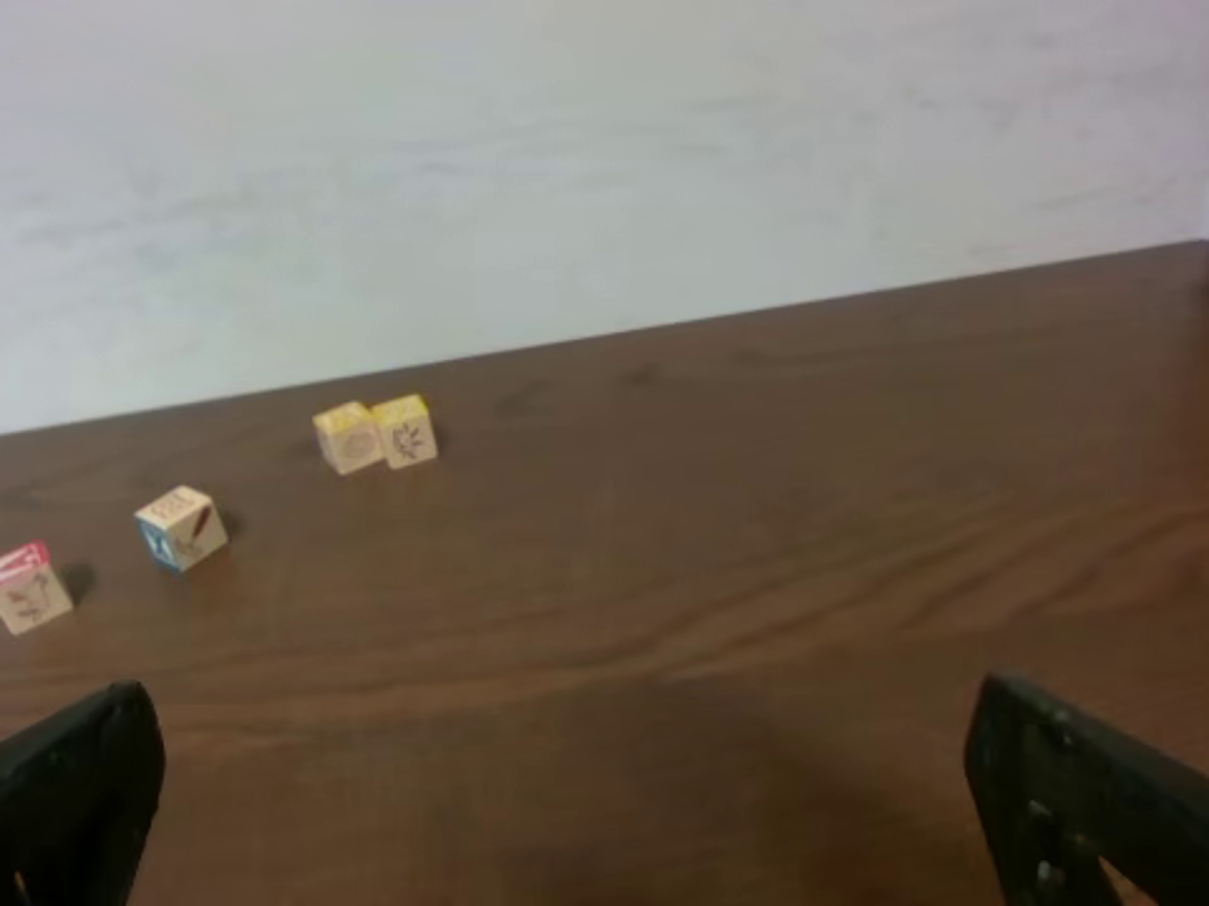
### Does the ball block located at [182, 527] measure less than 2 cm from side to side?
no

